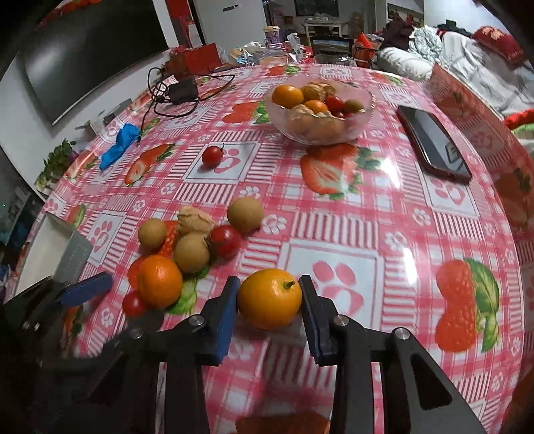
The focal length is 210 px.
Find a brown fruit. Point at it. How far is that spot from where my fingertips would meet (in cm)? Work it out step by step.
Where the fingertips would meet: at (270, 285), depth ≈ 12.9 cm
Brown fruit: at (245, 211), depth ≈ 14.2 cm
Ahead = object depth - fingertip depth = 14.2 - 12.9 = 1.3 cm
Right of the fingertips ≈ -1.7 cm
Down from the fingertips ≈ -4.8 cm
Straight-line distance = √(ahead² + right² + down²) = √(1.3² + (-1.7)² + (-4.8)²) = 5.3 cm
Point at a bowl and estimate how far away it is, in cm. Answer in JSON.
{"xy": [310, 130], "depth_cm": 18.1}
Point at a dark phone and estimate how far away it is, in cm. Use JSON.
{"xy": [440, 157], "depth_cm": 16.3}
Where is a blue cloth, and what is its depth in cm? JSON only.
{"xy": [128, 133], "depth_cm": 29.3}
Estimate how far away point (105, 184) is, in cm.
24.7
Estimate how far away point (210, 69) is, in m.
1.975
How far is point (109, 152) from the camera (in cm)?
29.3
